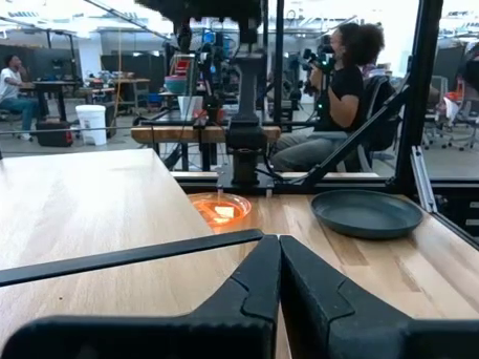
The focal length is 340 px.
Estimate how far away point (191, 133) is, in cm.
177.1
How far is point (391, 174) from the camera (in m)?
0.83
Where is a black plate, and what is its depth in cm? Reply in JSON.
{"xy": [366, 214], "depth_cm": 66.3}
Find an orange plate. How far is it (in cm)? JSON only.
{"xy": [223, 208], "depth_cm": 67.6}
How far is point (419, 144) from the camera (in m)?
0.73
